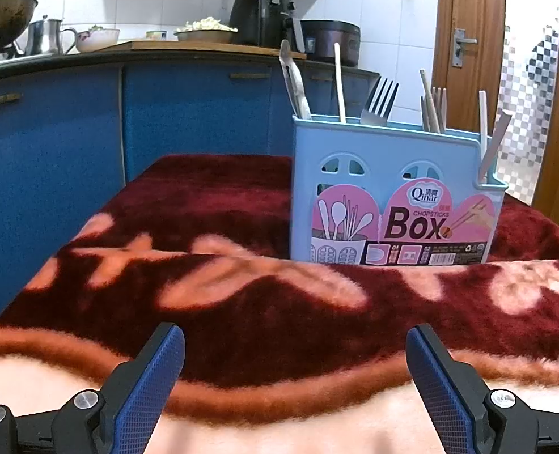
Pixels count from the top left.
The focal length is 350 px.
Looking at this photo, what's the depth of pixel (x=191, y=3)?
114.6 cm.
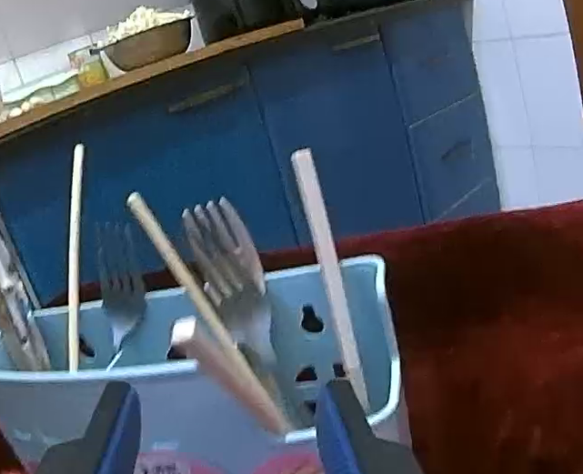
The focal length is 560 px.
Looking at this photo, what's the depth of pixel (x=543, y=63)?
128.6 cm.
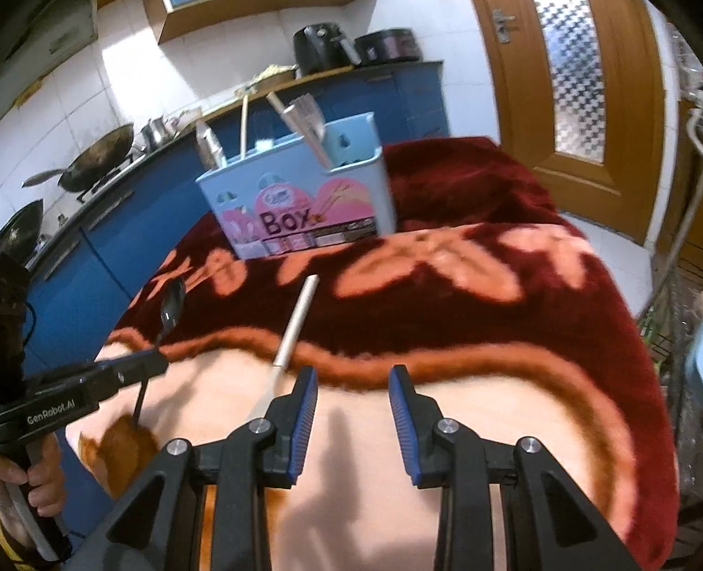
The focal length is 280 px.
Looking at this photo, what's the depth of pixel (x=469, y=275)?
19.1 cm.
